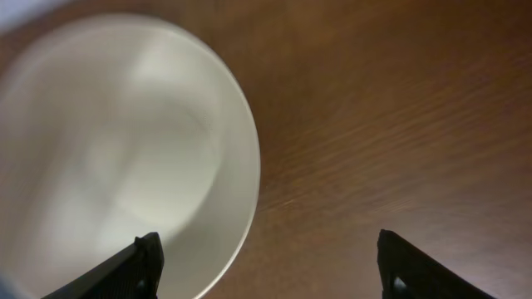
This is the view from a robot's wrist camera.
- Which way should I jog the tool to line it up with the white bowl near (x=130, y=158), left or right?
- The white bowl? left.
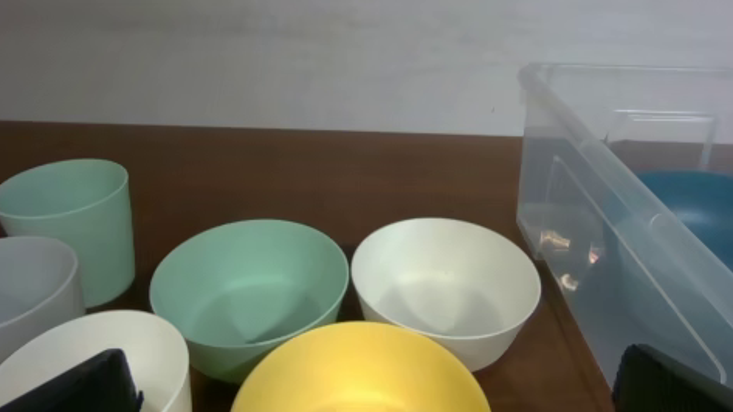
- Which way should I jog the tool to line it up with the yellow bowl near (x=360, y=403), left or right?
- The yellow bowl near (x=360, y=403)? left.
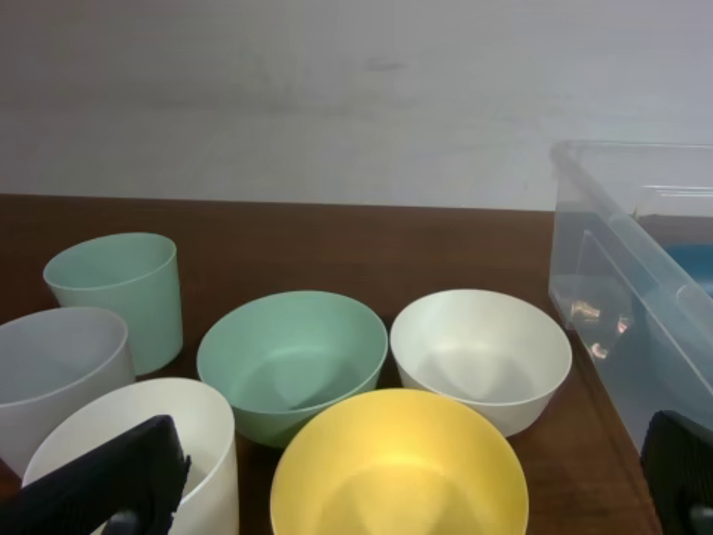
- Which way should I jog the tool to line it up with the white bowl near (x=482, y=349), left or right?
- The white bowl near (x=482, y=349)? right.
